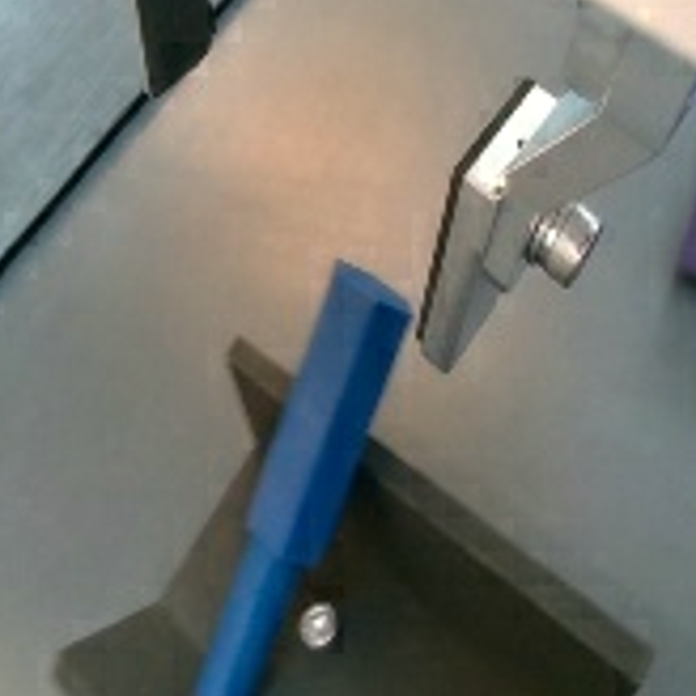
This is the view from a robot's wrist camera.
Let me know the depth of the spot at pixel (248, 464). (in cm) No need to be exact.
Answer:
23
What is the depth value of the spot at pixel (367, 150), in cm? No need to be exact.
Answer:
29
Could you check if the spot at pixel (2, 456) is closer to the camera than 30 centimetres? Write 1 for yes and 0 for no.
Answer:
1
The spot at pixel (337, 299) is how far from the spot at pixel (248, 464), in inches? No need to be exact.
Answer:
3
